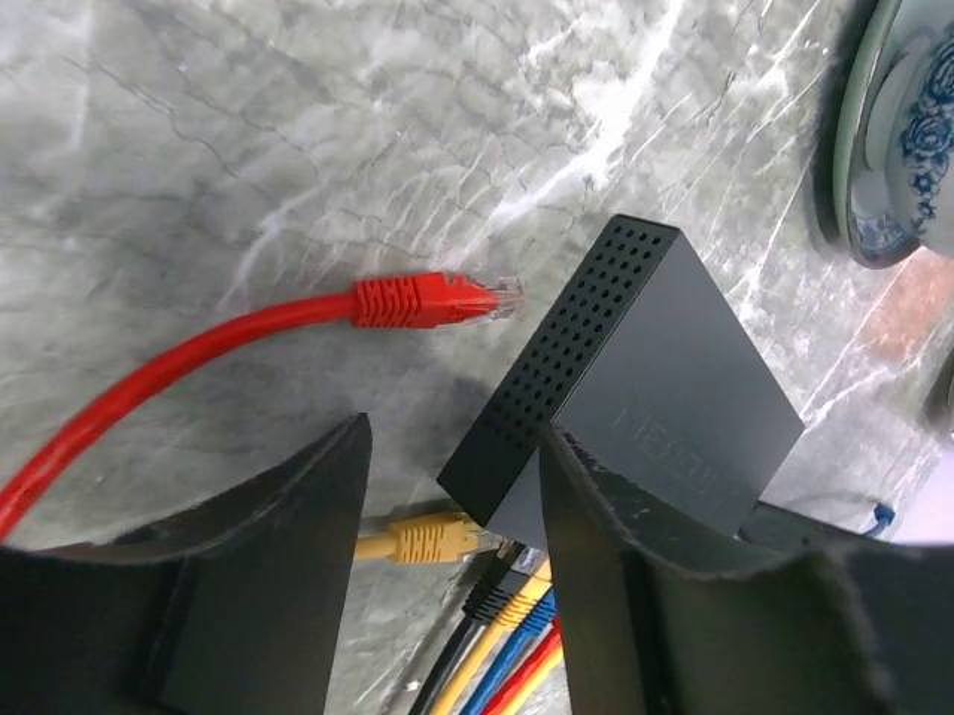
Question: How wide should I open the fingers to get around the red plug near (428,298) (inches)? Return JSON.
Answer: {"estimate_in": 0.5}

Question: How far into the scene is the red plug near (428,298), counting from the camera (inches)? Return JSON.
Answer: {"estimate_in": 5.3}

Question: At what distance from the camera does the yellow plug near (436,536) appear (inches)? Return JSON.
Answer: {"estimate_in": 6.7}

